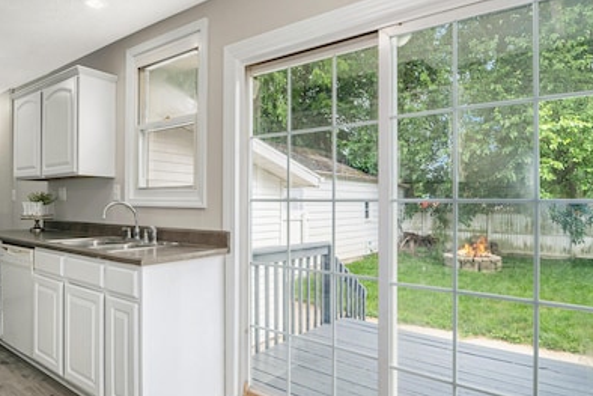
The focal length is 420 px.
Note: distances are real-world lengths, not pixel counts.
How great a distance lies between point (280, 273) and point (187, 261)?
0.54 meters

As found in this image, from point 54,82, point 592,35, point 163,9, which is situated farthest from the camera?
point 54,82

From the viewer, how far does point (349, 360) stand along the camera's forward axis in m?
2.16

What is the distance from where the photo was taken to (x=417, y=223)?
1.96 m

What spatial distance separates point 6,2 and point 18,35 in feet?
1.78

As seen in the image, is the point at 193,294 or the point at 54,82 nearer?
the point at 193,294

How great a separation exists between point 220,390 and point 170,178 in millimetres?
1448

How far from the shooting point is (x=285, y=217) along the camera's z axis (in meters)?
2.39

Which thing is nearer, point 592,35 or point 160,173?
point 592,35

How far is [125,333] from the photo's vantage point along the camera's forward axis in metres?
2.01

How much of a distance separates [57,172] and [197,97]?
1.44 metres

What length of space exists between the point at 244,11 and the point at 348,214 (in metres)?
1.32

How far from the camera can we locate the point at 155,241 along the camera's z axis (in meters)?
2.77

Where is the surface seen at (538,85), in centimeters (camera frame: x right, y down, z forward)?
(88, -42, 171)

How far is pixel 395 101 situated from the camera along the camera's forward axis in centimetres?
201

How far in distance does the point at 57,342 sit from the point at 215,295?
1.03 meters

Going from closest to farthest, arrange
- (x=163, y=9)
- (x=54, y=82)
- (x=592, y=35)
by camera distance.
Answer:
(x=592, y=35)
(x=163, y=9)
(x=54, y=82)

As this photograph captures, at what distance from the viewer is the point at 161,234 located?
9.18ft

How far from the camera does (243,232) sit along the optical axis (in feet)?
8.04

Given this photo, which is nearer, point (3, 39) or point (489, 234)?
point (489, 234)

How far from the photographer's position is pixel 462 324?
1855 mm

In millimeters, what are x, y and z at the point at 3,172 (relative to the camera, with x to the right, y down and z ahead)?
(-3240, -284, 4262)

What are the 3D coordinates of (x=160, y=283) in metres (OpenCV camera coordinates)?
(-0.70, 0.43, 2.06)
